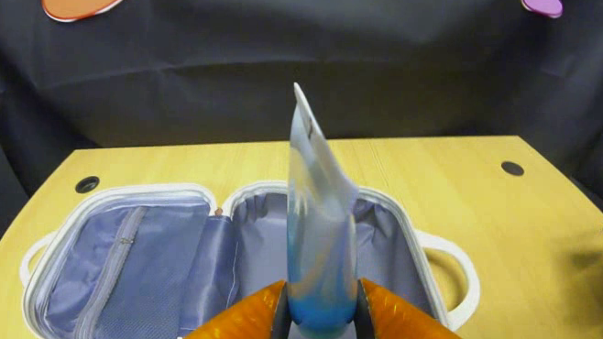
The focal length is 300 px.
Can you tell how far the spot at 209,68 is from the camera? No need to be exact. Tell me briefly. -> The z-distance from the camera to the spot at 209,68 is 0.49 m.
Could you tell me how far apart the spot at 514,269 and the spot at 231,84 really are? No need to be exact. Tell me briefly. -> Measured in 3D, the distance from the spot at 514,269 to the spot at 231,84 is 0.57 m.
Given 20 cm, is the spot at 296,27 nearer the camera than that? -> No
